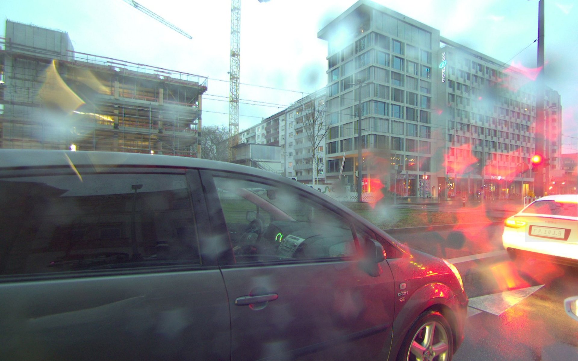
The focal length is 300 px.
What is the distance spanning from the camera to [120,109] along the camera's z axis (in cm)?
3854

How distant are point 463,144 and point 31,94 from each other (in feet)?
251

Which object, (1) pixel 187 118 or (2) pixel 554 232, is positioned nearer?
(2) pixel 554 232

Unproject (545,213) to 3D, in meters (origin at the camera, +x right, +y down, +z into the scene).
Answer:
(4.46, 0.53, 5.20)

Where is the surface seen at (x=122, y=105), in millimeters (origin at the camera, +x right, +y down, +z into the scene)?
(-23355, -10282, 41104)

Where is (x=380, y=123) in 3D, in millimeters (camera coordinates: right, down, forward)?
(17047, -10896, 56488)

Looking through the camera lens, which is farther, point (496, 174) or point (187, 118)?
point (496, 174)

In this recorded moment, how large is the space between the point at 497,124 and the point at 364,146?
42.5m

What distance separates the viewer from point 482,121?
70004 millimetres

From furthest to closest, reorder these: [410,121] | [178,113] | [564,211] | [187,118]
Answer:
1. [410,121]
2. [187,118]
3. [178,113]
4. [564,211]

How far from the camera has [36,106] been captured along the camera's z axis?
115ft

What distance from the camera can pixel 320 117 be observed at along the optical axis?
12.2m

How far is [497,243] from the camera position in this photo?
19.4ft

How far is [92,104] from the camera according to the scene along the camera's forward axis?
3634 centimetres

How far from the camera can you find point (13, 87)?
33981 mm

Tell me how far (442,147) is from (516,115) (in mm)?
33358

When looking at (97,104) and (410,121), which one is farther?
(410,121)

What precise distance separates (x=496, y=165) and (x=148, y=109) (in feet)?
259

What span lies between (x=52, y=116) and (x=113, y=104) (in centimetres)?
664

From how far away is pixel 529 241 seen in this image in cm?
527

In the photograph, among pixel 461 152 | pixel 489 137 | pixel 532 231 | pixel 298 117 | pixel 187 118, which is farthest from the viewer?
pixel 489 137

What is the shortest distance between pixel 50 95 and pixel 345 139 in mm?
47750

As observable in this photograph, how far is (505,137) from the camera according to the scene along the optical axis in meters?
76.0
